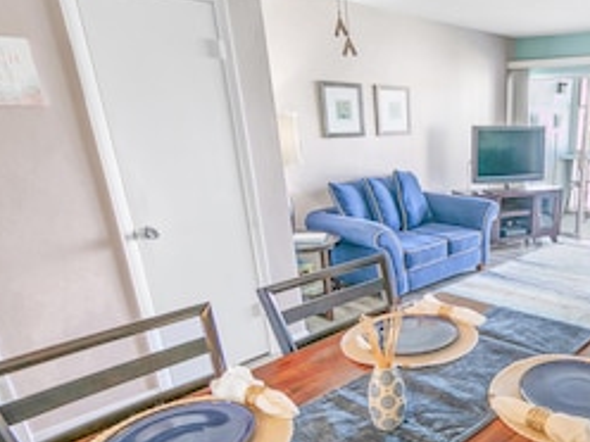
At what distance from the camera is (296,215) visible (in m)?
4.39

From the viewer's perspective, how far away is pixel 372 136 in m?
4.78

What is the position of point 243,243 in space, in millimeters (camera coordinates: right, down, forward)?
(-210, 158, 3053)

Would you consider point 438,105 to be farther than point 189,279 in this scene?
Yes

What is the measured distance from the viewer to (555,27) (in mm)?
4939

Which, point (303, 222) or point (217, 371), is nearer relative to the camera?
point (217, 371)

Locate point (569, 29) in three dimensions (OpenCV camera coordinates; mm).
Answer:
(2944, -2085, 4998)

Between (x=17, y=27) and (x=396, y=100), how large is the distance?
308cm

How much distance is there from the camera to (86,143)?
106 inches

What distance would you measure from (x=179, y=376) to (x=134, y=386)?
0.21 metres

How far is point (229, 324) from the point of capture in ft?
9.94

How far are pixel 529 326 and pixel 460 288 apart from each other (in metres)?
2.55

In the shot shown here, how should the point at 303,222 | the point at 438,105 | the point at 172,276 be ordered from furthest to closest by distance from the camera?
the point at 438,105 > the point at 303,222 > the point at 172,276

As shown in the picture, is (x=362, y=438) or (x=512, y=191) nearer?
(x=362, y=438)

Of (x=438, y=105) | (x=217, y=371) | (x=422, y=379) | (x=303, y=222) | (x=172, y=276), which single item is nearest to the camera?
(x=422, y=379)

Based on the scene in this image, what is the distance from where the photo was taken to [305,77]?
4412 mm

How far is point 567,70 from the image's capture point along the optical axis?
5276 mm

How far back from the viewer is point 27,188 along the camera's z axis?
8.48 feet

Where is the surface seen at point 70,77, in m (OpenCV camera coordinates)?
(-0.81, -0.54, 2.66)

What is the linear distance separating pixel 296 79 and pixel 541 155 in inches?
103

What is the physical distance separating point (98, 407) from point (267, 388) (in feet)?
6.15

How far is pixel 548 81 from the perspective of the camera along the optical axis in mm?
5649

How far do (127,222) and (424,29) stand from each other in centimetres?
367
